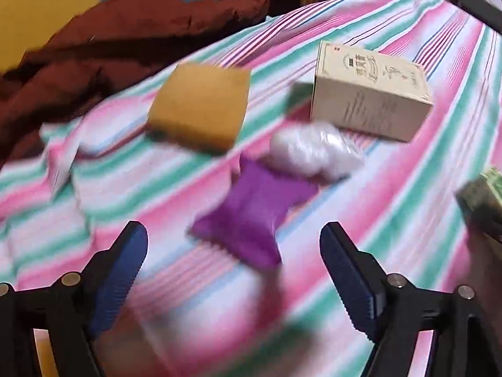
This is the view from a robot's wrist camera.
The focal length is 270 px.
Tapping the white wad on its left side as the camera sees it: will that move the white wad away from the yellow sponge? yes
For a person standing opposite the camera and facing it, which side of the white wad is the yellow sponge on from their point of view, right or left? right
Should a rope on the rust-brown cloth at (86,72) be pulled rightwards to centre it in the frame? yes
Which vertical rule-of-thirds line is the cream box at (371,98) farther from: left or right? left
